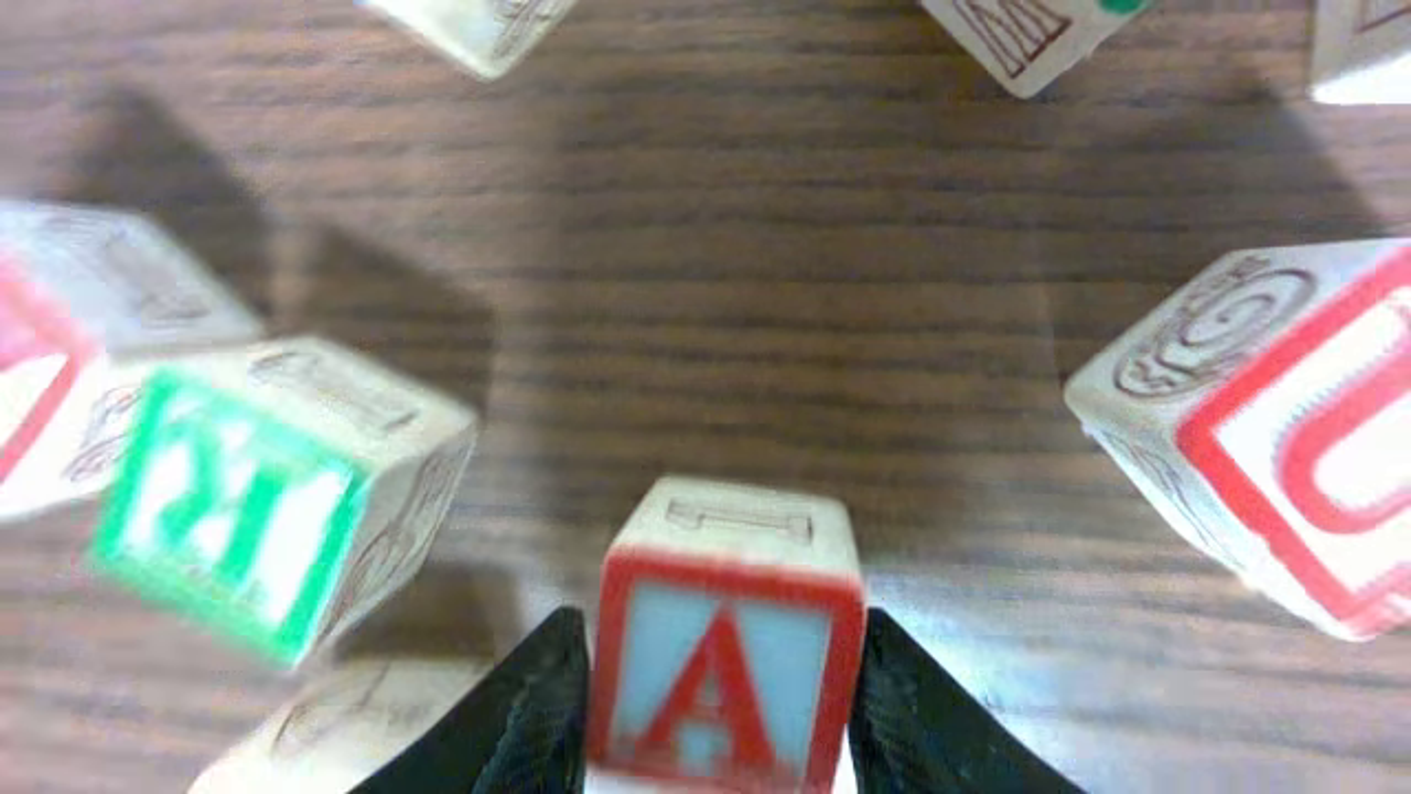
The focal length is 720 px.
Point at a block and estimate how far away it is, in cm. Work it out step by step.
Pixel: (733, 574)
Edge pixels: (601, 619), (859, 653)
Size in pixels = √((859 − 601)² + (653 − 619)²) = 260 px
Actual size ≈ 2.8 cm
Depth = focal length × actual size ÷ size in pixels = 720 × 2.8 ÷ 260 = 7.8 cm
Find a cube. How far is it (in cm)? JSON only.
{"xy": [296, 459], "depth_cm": 8.2}
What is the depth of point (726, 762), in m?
0.077
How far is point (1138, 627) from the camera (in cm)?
10.4
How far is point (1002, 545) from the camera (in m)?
0.104
